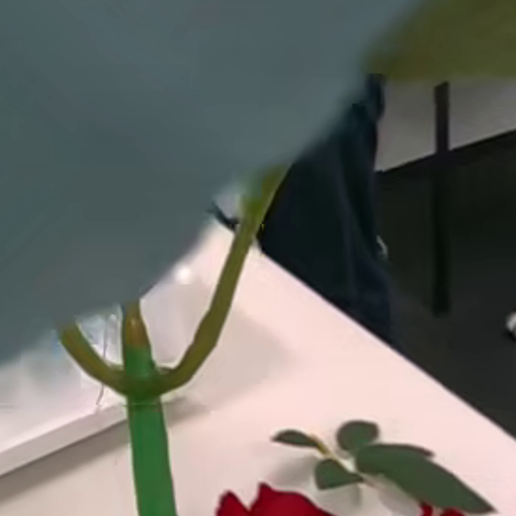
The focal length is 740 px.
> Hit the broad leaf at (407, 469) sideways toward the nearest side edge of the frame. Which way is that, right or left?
right
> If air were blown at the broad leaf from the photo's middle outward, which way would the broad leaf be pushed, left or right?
right
